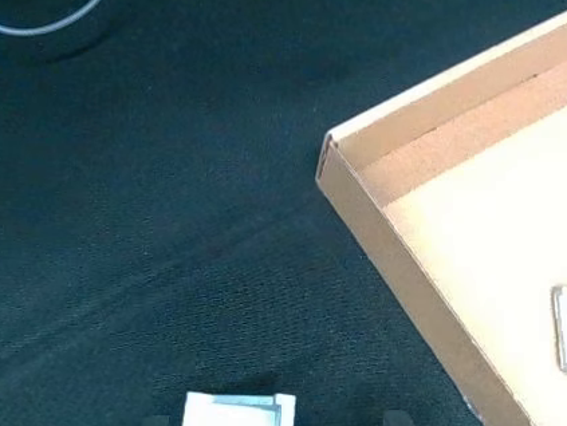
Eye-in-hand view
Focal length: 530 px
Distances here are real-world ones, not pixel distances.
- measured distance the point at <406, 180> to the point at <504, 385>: 10.5 cm
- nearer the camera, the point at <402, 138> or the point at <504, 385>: the point at <504, 385>
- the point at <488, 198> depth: 25.3 cm
